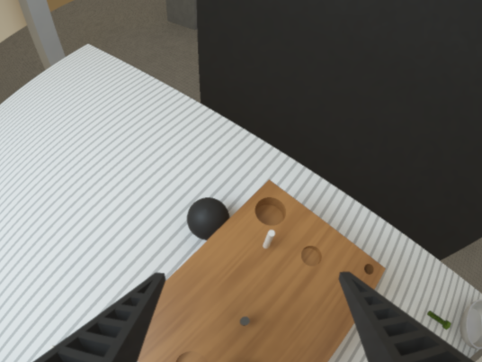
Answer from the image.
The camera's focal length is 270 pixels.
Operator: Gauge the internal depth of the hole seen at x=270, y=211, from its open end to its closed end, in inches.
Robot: 0.5
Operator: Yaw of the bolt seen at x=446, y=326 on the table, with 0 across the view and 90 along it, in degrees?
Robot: 38
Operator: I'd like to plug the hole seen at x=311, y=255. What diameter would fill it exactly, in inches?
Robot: 0.6
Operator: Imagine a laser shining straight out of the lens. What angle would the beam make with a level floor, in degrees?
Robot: 57
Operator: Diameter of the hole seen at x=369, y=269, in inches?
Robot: 0.3
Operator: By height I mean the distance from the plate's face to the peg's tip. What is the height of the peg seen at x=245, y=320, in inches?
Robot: 0.5
